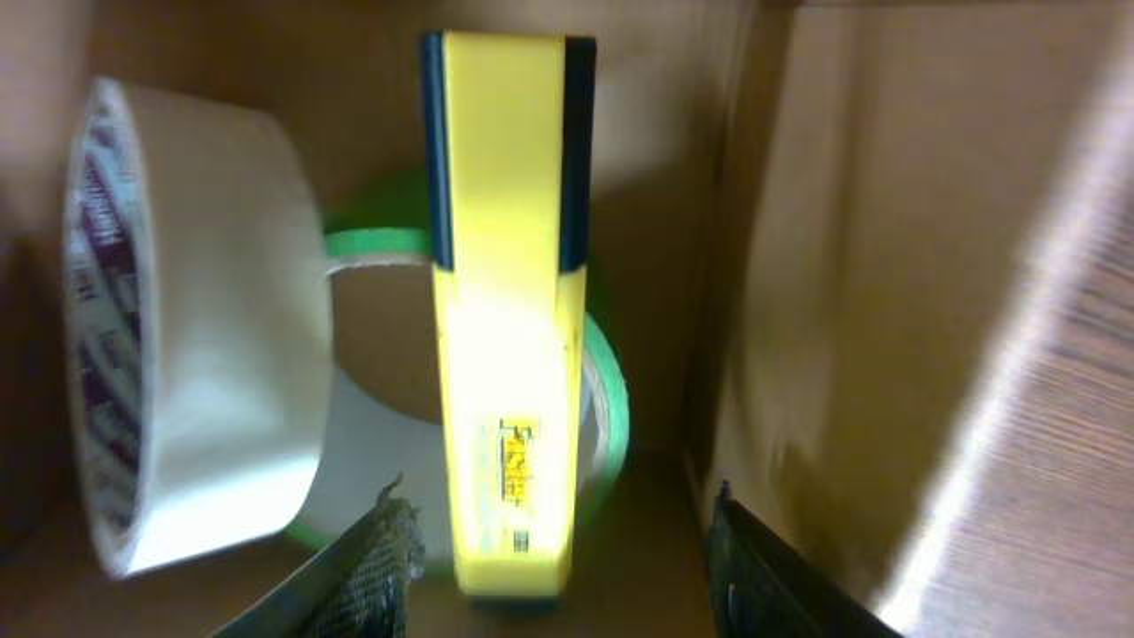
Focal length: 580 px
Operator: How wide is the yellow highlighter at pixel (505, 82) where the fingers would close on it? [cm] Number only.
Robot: 2.3
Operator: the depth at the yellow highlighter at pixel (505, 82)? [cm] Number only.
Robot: 7.1
